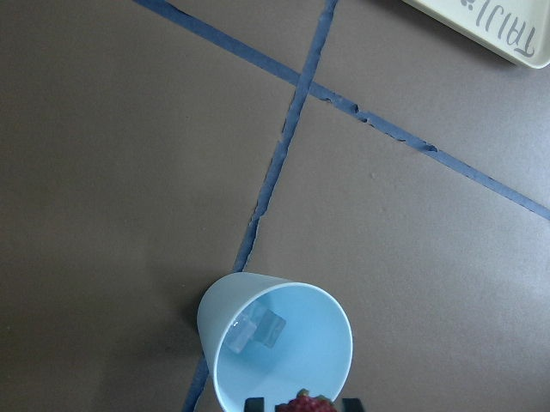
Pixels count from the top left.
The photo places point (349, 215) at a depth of 30.8 cm.
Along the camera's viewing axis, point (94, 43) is 23.5 cm out.
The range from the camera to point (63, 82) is 23.0 cm.
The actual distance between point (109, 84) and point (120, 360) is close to 16.9 cm.
